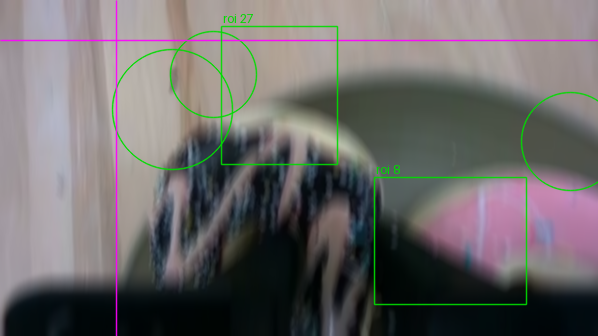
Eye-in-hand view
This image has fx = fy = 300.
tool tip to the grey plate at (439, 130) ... 5.3cm
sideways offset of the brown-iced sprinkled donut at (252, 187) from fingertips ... Left by 2.4cm
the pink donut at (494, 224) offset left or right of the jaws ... Right by 3.6cm
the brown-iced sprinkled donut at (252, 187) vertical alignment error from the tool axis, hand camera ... Up by 2.2cm
